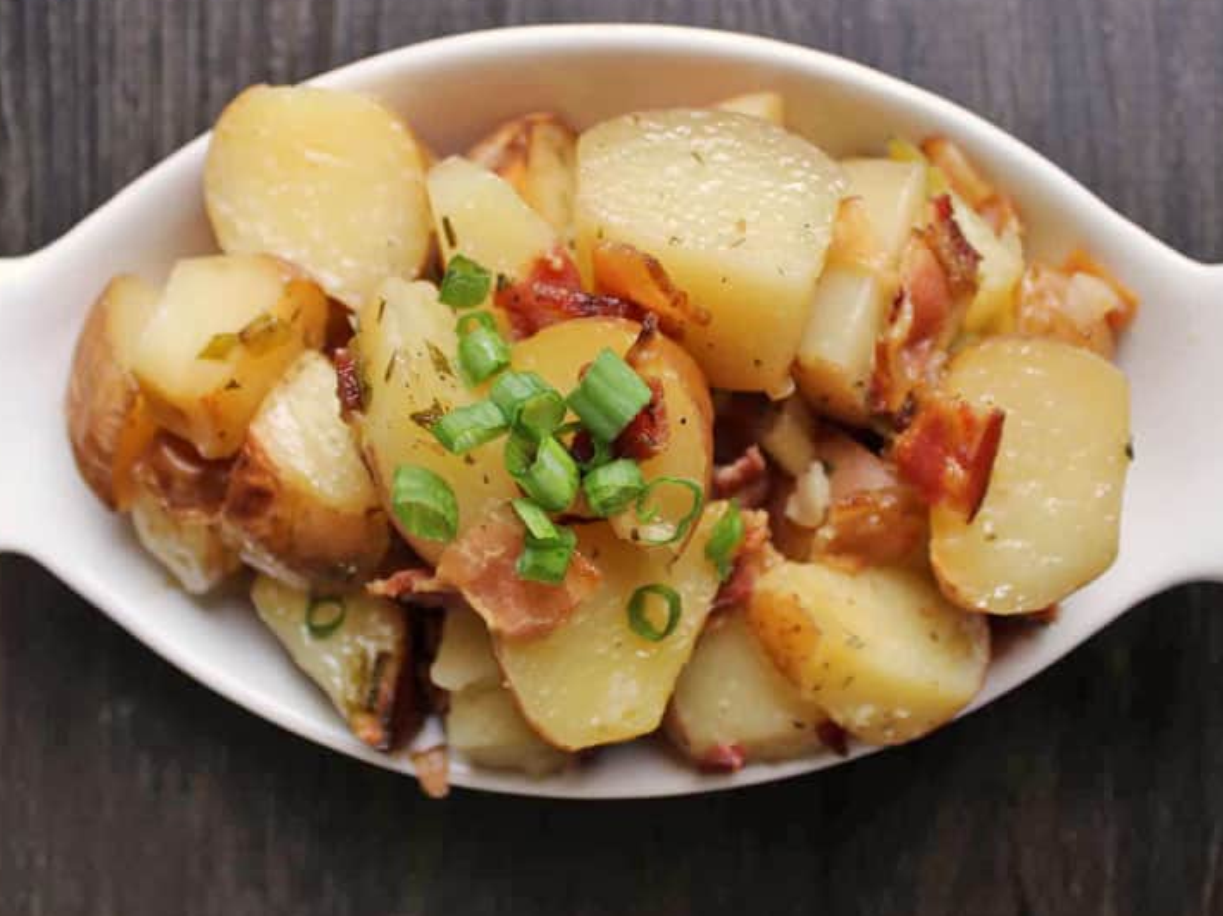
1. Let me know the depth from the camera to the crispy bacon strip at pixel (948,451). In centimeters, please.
It's 33.8 cm away.
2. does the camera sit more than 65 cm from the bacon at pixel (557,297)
No.
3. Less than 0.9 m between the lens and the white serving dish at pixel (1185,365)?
Yes.
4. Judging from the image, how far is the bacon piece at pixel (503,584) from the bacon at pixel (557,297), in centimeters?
Looks like 4.4 cm.
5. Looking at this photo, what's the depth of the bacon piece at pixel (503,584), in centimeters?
It's 33.3 cm away.
